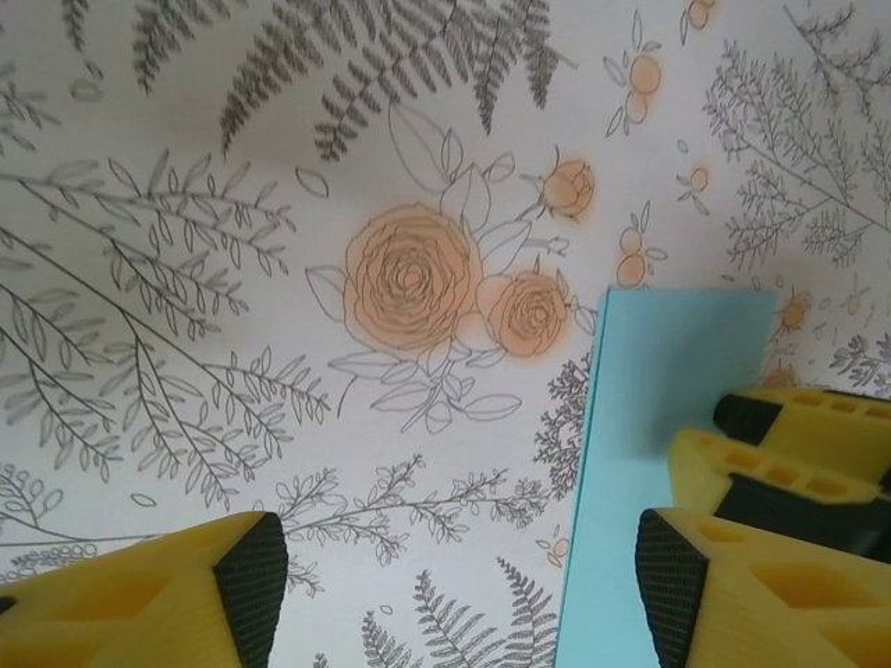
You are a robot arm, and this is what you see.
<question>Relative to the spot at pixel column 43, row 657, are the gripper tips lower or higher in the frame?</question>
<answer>higher</answer>
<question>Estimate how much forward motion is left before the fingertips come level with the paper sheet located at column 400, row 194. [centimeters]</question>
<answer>around 7.2 centimeters</answer>
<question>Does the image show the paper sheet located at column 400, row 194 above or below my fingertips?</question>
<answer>above</answer>
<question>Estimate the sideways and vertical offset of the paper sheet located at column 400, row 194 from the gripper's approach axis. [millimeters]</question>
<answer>15 millimeters to the left / 43 millimeters up</answer>
